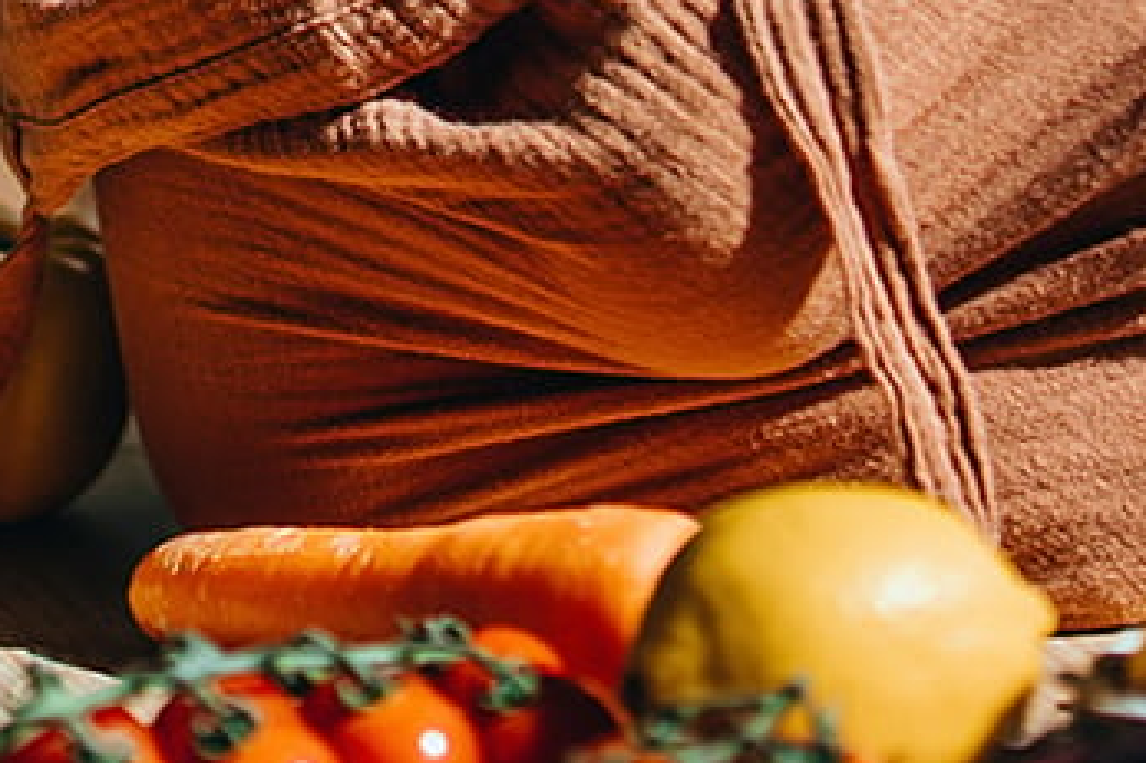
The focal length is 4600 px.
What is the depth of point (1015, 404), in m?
1.078
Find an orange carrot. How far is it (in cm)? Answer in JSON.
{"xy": [421, 576], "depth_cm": 104.9}
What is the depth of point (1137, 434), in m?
1.079
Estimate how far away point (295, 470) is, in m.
1.141
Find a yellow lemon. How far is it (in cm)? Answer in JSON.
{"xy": [850, 622], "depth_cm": 93.2}
